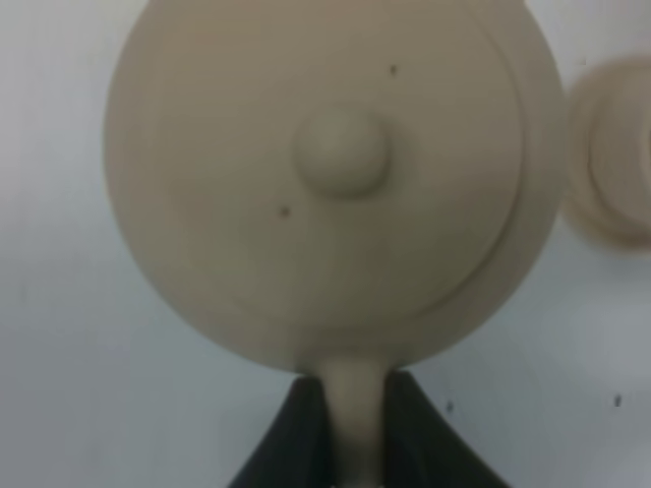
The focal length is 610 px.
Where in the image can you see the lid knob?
(341,153)

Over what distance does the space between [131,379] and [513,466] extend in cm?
15.2

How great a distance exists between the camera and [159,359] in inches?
9.03

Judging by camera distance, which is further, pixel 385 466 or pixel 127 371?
pixel 127 371

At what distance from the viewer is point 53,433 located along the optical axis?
0.744 ft

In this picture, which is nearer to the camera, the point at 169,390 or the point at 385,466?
the point at 385,466

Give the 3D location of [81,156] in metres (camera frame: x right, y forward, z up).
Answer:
(-0.087, 0.224, 0.033)

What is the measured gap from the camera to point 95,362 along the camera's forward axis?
228 mm

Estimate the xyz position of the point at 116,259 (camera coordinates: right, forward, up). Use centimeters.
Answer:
(-7.6, 22.7, -0.4)

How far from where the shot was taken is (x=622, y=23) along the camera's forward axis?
9.41 inches

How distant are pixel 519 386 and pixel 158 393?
0.458 ft

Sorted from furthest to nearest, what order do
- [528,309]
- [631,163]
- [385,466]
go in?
1. [528,309]
2. [631,163]
3. [385,466]

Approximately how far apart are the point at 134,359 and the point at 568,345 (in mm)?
168

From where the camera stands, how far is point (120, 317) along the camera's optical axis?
8.97 inches

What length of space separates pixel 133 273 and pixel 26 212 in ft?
0.14

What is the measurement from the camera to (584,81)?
0.23 m

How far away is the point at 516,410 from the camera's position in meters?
0.24

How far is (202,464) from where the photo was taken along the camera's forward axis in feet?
0.76
